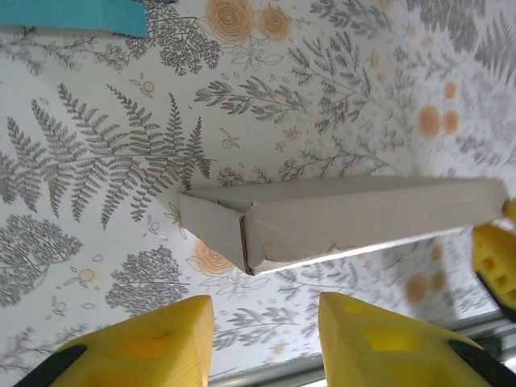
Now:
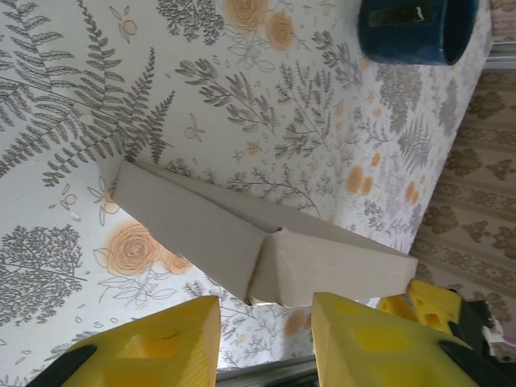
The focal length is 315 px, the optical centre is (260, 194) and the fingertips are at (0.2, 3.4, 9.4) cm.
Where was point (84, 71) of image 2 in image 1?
[130, 132]
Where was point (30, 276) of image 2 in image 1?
[149, 288]
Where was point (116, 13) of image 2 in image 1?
[135, 82]
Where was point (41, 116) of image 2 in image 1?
[115, 174]
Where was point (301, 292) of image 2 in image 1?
[296, 245]
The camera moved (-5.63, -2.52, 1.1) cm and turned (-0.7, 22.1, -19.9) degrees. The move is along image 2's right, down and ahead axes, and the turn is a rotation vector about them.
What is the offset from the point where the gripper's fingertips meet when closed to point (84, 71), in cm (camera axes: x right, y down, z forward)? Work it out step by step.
Same point in image 1: (130, 132)
Lens distortion: small
Without the rotation = (130, 132) rotated by (0.7, -22.1, 19.9) degrees = (-5, 34)
Shift in x = -5 - 84 = -89 px
Pixels from centre = -5 - 260 = -265 px
Depth = (focal length · move right - pixels from centre · move ahead) / shift = (315 · (-5.63) - (-265) · 1.1) / (-89) = (-1773.45 - (-291.5)) / (-89) = -1481.95 / (-89) = 16.7 cm
Right of the camera = (x - centre x) · depth / focal length = (84 - 260) · 16.7 / 315 = -9.3 cm
Down from the camera = (y - centre y) · depth / focal length = (71 - 194) · 16.7 / 315 = -6.5 cm
Offset = (right, down, depth) - fingertips = (-9.3, -6.5, 16.7) - (0.2, 3.4, 9.4) = (-9.5, -9.9, 7.3) cm
Between the fingers? no
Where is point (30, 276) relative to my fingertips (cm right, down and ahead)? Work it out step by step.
Same point in image 1: (149, 288)
Lens distortion: small
Without the rotation = (149, 288) rotated by (0.7, -22.1, 19.9) degrees = (-52, 229)
Shift in x = -52 - 30 = -82 px
Pixels from centre = -52 - 260 = -312 px
Depth = (focal length · move right - pixels from centre · move ahead) / shift = (315 · (-5.63) - (-312) · 1.1) / (-82) = (-1773.45 - (-343.2)) / (-82) = -1430.25 / (-82) = 17.4 cm
Right of the camera ≈ -12.9 cm
Down from the camera ≈ 4.6 cm
Offset = (right, down, depth) - fingertips = (-12.9, 4.6, 17.4) - (0.2, 3.4, 9.4) = (-13.1, 1.2, 8.0) cm
Between the fingers? no
